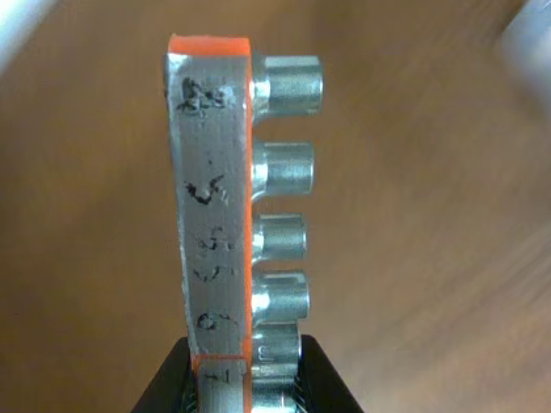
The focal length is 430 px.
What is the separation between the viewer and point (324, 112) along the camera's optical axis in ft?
1.052

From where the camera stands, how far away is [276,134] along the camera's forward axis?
33.0 cm

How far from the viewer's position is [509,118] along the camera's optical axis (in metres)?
0.296

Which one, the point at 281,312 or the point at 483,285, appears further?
the point at 483,285

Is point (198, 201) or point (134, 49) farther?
point (134, 49)

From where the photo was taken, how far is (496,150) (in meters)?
0.301

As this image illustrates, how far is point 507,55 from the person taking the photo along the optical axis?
29.2cm

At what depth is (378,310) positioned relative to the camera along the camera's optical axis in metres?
0.332

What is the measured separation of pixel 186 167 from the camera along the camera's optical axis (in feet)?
0.200

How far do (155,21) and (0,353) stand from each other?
1.187 ft

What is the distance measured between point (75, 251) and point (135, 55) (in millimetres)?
183

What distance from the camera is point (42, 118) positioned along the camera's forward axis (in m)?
0.371

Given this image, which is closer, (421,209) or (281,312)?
(281,312)

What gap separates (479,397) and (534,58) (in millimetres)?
244

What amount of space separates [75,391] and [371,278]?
0.307 meters

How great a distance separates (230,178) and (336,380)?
0.039 meters

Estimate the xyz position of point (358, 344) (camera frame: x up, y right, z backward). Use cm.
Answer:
(-10.8, 6.5, -33.8)

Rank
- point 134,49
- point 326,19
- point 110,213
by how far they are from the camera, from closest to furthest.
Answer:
point 326,19 → point 134,49 → point 110,213

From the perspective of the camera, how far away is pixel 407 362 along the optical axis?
33.2 centimetres

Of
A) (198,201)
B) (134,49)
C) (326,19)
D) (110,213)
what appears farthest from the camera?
(110,213)

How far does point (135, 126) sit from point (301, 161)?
0.315m

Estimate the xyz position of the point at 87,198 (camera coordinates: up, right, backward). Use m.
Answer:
(0.007, -0.169, -0.373)

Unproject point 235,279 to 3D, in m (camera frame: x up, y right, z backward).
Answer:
(-0.012, -0.007, -0.068)
